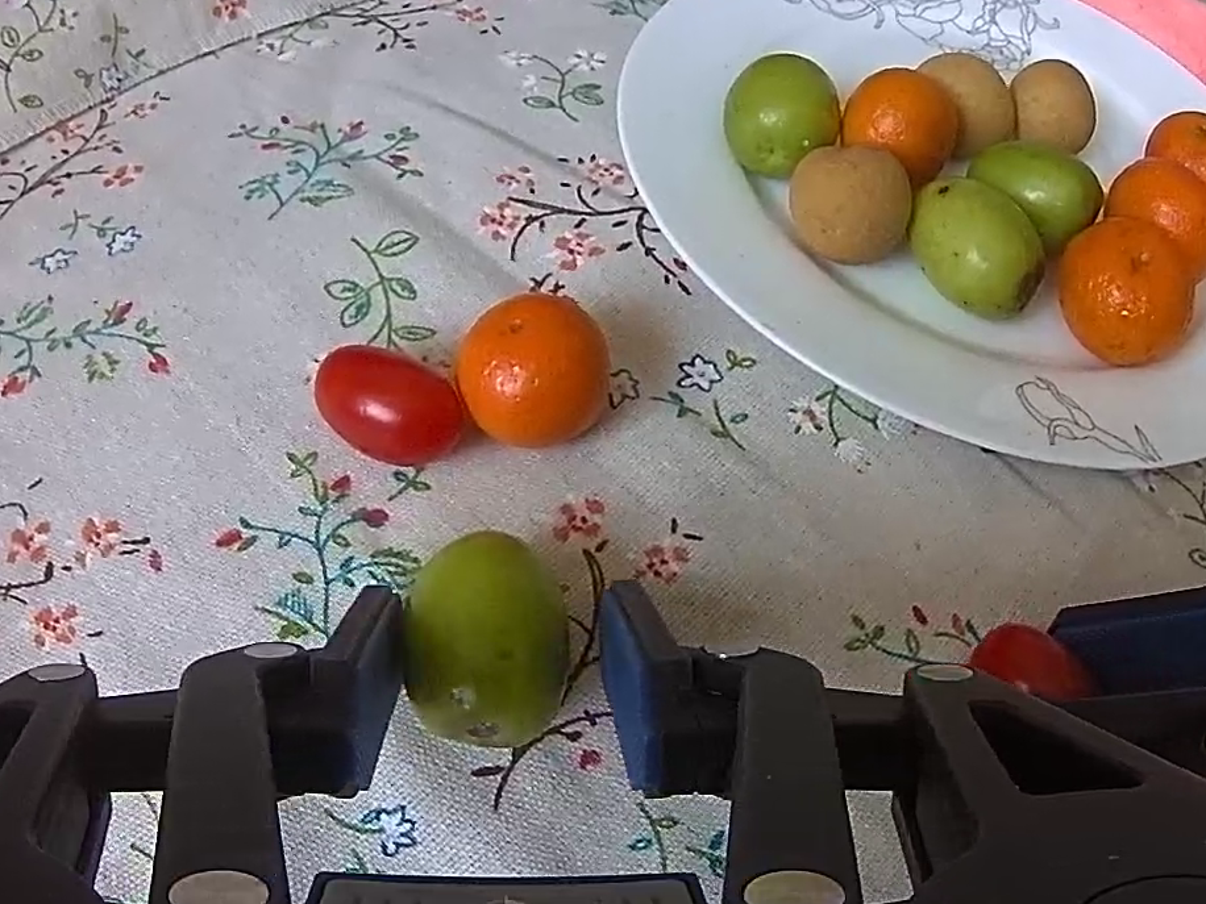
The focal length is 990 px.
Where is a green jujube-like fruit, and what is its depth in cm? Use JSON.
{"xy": [486, 655], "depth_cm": 14.3}
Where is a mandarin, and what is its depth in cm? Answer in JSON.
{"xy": [532, 370], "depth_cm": 17.8}
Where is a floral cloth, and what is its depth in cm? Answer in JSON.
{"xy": [9, 201], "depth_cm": 24.7}
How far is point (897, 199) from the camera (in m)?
0.203
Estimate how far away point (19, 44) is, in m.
0.256
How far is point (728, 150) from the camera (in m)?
0.235
